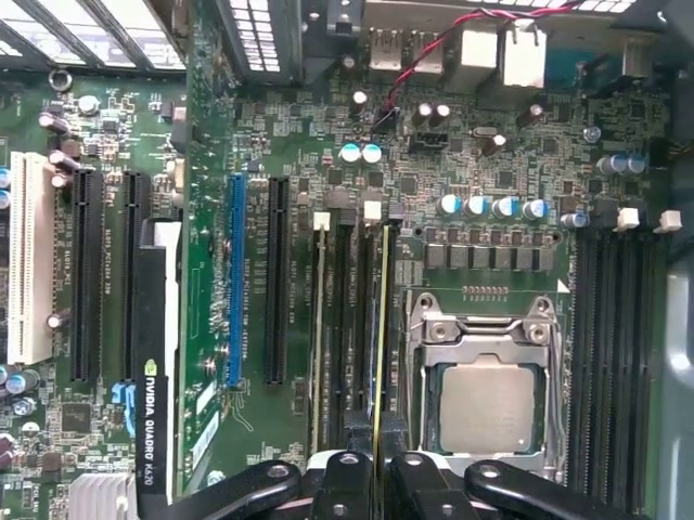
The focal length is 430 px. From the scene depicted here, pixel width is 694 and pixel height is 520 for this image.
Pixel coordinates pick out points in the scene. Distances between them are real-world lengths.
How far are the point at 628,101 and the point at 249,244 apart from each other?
7.57 inches

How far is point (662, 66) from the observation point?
20.0 cm

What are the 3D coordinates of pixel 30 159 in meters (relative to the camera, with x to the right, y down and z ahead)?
(-0.125, -0.043, 0.169)

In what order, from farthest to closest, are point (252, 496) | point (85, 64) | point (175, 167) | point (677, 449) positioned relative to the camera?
point (677, 449) > point (85, 64) > point (175, 167) > point (252, 496)

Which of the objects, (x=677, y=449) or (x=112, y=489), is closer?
(x=112, y=489)

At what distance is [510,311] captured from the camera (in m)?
0.201

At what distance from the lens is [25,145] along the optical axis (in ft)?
0.602

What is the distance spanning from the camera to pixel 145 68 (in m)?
0.180

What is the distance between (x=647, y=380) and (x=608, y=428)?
30 mm

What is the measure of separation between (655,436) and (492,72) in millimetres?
188

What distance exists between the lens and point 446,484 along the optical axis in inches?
4.02

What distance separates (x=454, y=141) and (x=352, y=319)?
0.094 metres

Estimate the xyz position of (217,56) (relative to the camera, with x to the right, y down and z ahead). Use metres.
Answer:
(-0.043, -0.070, 0.142)

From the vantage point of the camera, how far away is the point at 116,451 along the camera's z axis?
0.189 metres

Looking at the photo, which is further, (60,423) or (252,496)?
(60,423)

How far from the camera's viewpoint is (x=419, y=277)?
0.197m

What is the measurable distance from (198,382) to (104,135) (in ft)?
0.400

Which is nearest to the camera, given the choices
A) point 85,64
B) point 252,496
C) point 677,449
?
point 252,496

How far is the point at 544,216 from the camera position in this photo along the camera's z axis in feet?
0.659

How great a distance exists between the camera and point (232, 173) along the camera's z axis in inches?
7.19

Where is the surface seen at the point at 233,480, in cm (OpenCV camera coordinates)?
(-2.6, 5.0, 10.0)

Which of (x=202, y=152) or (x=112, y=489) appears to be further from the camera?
(x=112, y=489)
